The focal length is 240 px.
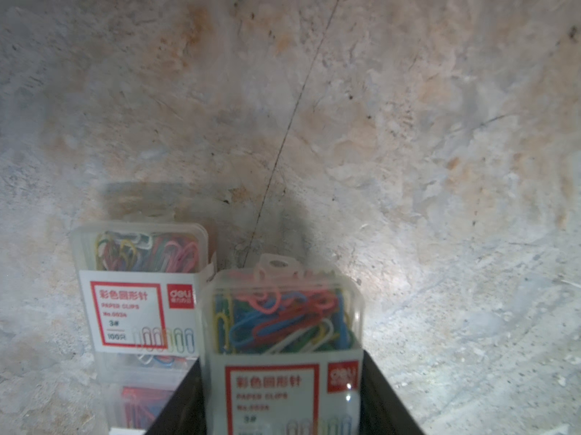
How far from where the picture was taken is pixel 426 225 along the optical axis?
0.387 ft

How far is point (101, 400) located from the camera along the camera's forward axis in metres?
0.14

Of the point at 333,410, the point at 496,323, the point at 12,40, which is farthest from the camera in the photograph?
the point at 496,323

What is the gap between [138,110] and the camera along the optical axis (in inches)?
4.08

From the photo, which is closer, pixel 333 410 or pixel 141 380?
pixel 333 410

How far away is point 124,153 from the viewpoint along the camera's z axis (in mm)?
108

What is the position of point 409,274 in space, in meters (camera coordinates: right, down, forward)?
(0.059, 0.027, 0.123)

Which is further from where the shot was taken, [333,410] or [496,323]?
[496,323]

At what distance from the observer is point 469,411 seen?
0.14 meters

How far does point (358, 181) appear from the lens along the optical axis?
113 mm

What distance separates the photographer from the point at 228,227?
0.12 metres

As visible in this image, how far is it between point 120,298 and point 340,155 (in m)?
0.11

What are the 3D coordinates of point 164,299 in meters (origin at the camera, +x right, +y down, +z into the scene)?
(-0.050, 0.031, 0.095)

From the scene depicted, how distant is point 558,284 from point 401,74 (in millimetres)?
124

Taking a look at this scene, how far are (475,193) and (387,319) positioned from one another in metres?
0.07

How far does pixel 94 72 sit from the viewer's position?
100 millimetres

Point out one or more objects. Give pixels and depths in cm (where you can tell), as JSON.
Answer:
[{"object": "clip box", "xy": [284, 320]}, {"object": "table", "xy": [430, 150], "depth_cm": 11.0}]

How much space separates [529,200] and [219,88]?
0.14m
